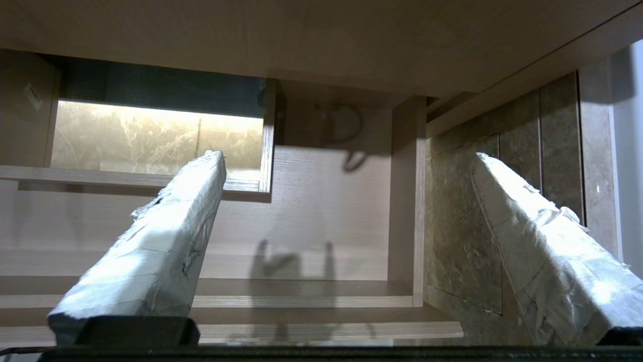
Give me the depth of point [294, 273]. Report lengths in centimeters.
Roughly 55.7 cm
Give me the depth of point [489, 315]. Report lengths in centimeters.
Roughly 48.2 cm
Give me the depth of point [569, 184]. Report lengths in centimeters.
Roughly 35.9 cm
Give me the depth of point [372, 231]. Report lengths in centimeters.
Roughly 59.4 cm
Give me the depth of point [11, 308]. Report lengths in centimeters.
Roughly 38.7 cm
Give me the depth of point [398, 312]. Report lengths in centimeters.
Roughly 45.9 cm
